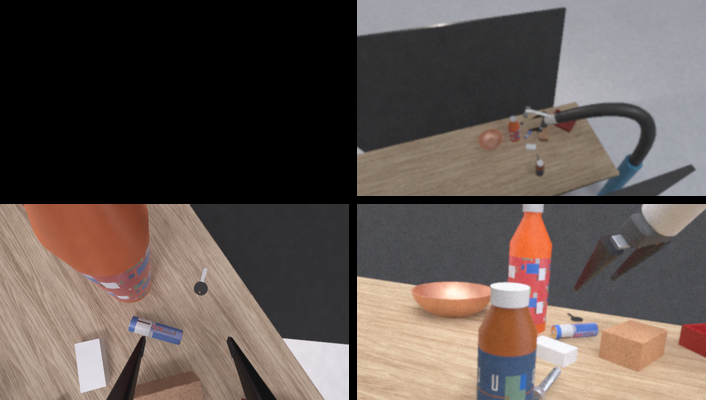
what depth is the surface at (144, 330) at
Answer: 186 mm.
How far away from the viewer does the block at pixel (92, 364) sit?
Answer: 174 mm.
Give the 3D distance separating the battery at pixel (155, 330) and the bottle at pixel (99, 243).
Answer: 134 mm.
